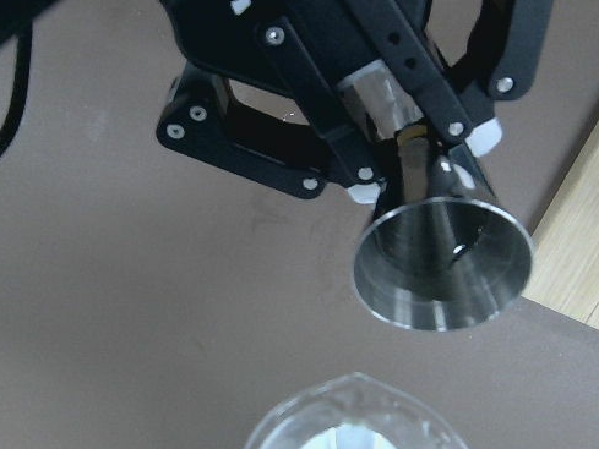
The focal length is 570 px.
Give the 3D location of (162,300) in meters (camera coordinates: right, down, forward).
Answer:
(-0.112, 0.062, 0.464)

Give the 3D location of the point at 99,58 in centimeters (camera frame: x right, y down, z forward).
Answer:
(-14.7, -12.2, 41.5)

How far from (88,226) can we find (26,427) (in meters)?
0.20

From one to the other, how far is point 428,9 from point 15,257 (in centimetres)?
40.6

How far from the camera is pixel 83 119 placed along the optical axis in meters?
0.43

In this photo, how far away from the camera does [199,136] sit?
0.20 meters

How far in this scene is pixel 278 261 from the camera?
0.45 meters

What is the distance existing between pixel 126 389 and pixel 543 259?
0.35 meters

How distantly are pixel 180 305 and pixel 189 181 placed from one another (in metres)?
0.10

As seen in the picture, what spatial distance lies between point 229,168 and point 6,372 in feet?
1.28

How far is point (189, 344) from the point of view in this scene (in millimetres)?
473

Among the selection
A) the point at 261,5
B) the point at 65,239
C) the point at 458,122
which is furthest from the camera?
the point at 65,239

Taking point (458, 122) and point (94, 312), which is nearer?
point (458, 122)

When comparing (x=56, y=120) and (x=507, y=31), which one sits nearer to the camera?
(x=507, y=31)

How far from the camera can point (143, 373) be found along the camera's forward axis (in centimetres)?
48.2

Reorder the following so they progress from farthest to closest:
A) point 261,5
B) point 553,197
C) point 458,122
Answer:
point 553,197 → point 458,122 → point 261,5

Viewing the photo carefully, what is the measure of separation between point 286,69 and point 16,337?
411mm

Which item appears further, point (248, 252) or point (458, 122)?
point (248, 252)

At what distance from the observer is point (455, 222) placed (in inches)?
7.32

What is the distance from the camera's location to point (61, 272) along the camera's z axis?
0.46 meters

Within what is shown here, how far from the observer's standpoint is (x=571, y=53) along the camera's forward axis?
396mm

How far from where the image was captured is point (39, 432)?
0.50 meters

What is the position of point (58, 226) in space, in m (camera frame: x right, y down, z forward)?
(-0.193, 0.002, 0.452)
